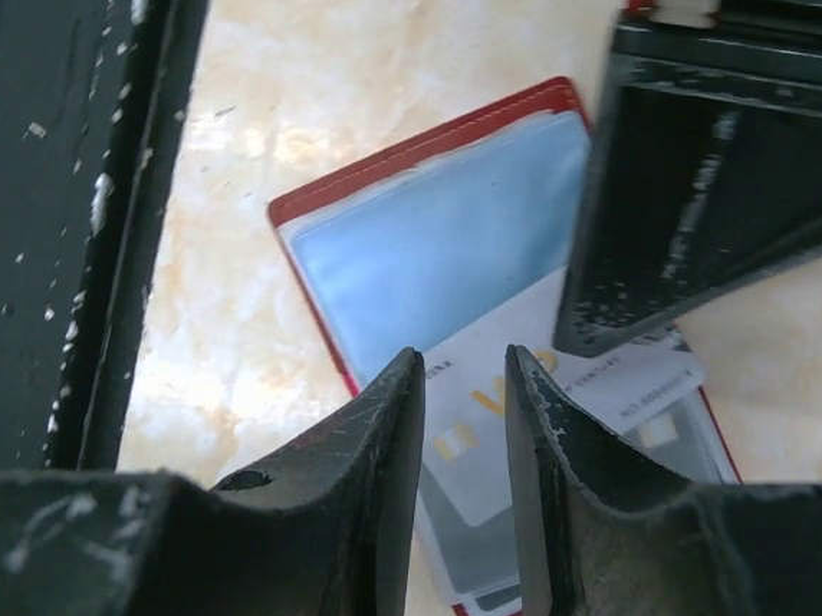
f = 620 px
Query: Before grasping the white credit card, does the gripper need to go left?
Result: no
